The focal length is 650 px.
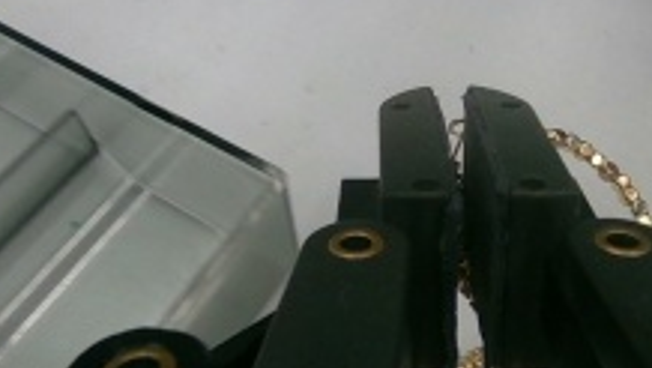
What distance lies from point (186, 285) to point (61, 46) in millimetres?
93

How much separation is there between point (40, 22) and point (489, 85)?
0.139 m

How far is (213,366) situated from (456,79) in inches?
5.35

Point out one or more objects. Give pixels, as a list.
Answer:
- beaded gold ring [584,157]

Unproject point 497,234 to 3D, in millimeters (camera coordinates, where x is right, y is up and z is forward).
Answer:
(23, -7, 83)

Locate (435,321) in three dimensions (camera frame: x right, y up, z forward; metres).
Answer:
(0.015, -0.019, 0.087)

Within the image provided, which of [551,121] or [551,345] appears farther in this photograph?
[551,121]

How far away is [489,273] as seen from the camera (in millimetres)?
87

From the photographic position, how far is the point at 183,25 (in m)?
0.205

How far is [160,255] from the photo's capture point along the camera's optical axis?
163 mm

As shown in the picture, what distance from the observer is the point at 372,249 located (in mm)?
76

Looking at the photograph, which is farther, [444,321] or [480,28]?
[480,28]

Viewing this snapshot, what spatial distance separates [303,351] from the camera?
0.204 ft

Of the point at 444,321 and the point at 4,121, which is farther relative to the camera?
the point at 4,121

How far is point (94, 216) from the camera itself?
0.168 m

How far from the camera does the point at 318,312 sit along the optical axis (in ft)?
0.221

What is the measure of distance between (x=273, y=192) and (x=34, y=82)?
0.240 ft

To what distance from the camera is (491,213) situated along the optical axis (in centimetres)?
8.5
